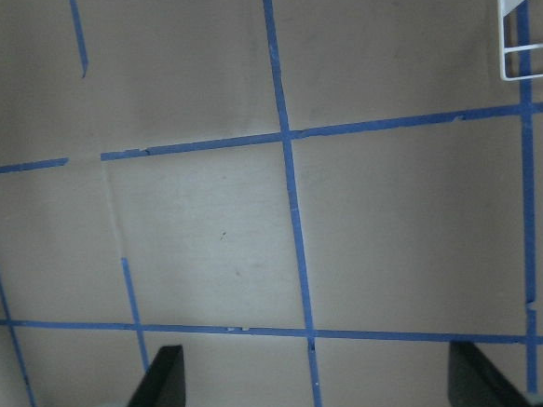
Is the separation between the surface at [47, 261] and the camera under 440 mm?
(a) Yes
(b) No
b
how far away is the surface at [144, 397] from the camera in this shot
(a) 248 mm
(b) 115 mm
b
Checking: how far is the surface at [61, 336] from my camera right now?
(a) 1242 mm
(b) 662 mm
b
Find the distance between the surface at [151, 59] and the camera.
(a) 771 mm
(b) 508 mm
b
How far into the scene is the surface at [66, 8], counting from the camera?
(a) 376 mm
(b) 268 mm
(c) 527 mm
c
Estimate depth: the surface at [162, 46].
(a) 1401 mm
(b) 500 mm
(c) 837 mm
b
